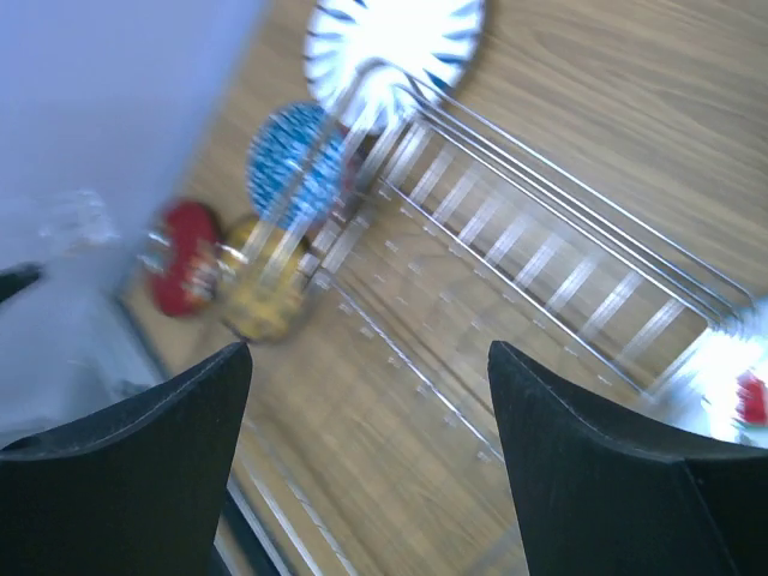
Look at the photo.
(1) The blue patterned bowl at (281,143) stays where it is. Does the dish rack at (473,245) need to be moved left or right to reach it?
Solution: left
(2) in the image, relative to the plate at (427,36), is the blue patterned bowl at (281,143) left or right?
Solution: left
(3) In the image, should the plate at (427,36) move up or down to reach the blue patterned bowl at (281,143)?
Solution: down
(4) To drag the dish rack at (473,245) across to the blue patterned bowl at (281,143), does it go up or down in the image?
Solution: up
